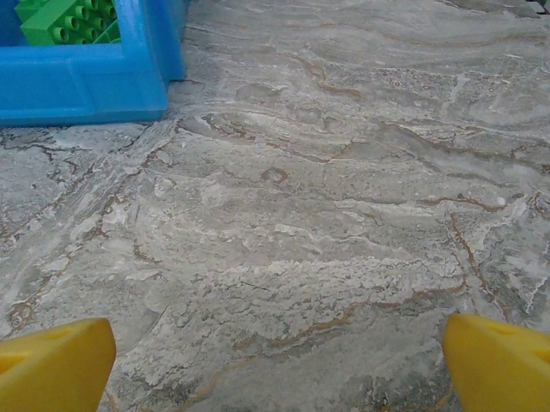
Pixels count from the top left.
Operator: What's the left/right, up/down, in/out move that gets the jaws onto the blue bin seen at x=115, y=81 in cm?
Robot: Left: 8.4 cm, then up: 5.7 cm, then forward: 11.6 cm.
Operator: How deep is the green studded plastic brick seen at x=64, y=21 relative to the fingertips, in the gripper's pointing direction in cm?
Robot: 19.7 cm.
Operator: In this wrist-cam shot, is the green studded plastic brick seen at x=64, y=21 on the left or the right side of the fingers?
Robot: Left.
